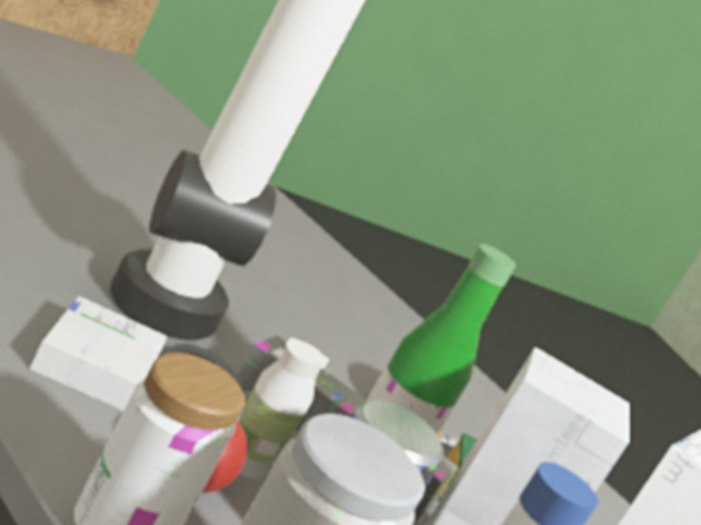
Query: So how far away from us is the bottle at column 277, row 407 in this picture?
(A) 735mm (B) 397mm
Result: A
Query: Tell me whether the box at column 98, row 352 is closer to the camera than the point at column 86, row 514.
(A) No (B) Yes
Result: A
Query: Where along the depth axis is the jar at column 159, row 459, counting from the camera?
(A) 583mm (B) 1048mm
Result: A
